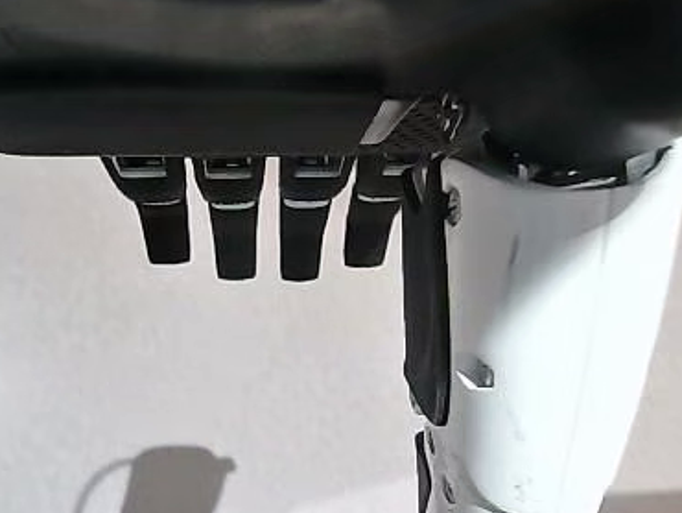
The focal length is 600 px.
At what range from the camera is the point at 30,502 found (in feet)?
1.74

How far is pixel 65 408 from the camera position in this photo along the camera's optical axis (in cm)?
59.0

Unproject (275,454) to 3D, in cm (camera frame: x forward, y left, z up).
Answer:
(62.8, 7.1, -21.5)

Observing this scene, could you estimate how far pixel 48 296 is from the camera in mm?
653

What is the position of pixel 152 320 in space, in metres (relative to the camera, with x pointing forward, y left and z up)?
(0.675, 0.221, -0.074)

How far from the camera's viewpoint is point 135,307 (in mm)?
677

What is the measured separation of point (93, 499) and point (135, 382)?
0.13m

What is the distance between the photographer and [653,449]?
0.77 meters

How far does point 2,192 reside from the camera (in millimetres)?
701

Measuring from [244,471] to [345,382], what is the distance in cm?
16.0

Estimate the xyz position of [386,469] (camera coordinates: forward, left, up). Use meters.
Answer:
(0.655, -0.049, -0.236)

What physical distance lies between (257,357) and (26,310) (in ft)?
0.87

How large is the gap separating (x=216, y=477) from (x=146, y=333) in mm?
183

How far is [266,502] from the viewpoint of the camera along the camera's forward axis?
59.8 centimetres

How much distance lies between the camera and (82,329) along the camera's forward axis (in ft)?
2.11

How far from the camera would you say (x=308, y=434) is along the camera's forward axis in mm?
651
